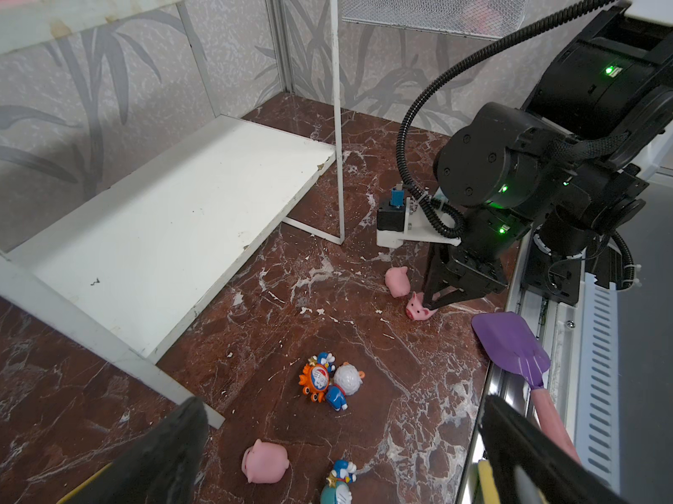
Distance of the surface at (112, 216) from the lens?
29.5 cm.
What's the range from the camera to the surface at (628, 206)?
32.2 cm.
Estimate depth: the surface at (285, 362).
36.1 cm.
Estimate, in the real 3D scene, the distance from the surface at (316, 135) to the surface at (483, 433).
68.5 cm.
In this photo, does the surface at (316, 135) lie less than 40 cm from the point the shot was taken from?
No.
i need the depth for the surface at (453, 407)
31.9 cm.
